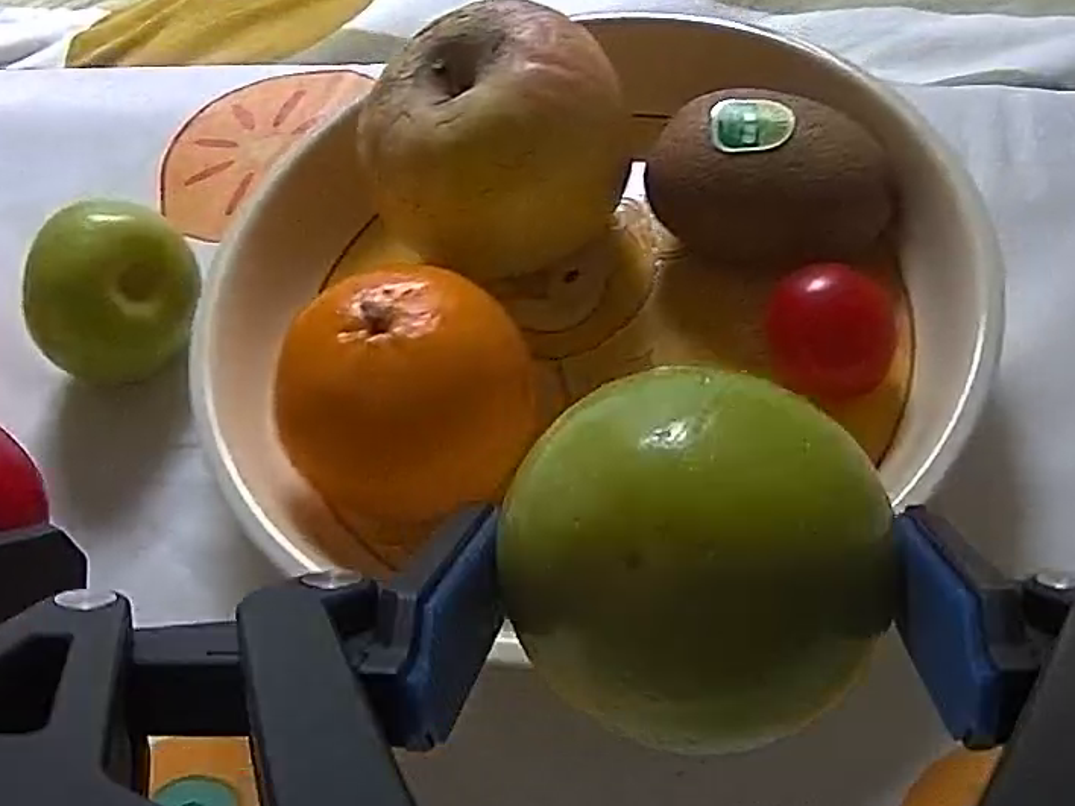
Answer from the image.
Question: How wide does the hand have to open to take the big green fruit at [694, 542]? (in inches) Round it.
Answer: 2

Question: what's the real distance the kiwi at [762, 178] to the small green apple at [113, 281]
(in inches) Round it.
Answer: 7

Question: Which is farther from the spot the photo was taken from, the big green fruit at [694, 542] or the kiwi?
Answer: kiwi

